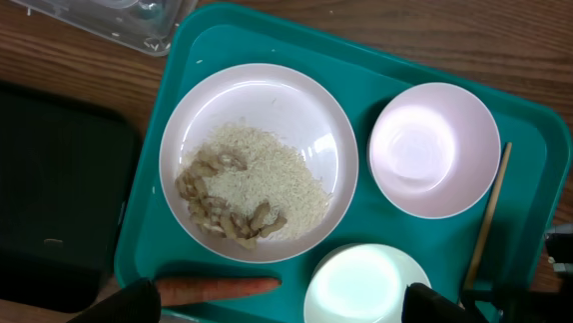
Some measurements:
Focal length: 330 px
To touch the teal tray at column 229, row 35, the robot must shift its gripper 51 millimeters left, 61 millimeters up and 271 millimeters forward.
The lateral offset of the white bowl at column 265, row 95 from the gripper fingertips is 17 millimeters left.
Ignoring sideways offset, the carrot at column 183, row 290 is ahead of the fingertips along the gripper's pointing direction by 154 millimeters.
The white bowl at column 265, row 95 lies ahead of the gripper tips, along the gripper axis, by 246 millimeters.
The lateral offset of the carrot at column 183, row 290 from the gripper fingertips is 92 millimeters left.
